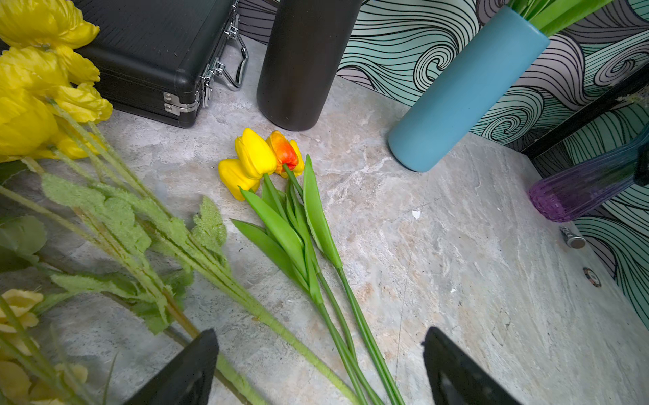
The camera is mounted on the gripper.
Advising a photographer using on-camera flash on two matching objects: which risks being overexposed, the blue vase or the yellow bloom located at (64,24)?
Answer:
the yellow bloom
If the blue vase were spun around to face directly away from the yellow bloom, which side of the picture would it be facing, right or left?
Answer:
right
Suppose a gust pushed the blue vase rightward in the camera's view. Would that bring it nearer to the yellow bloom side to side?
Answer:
no
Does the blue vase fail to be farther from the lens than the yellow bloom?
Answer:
no
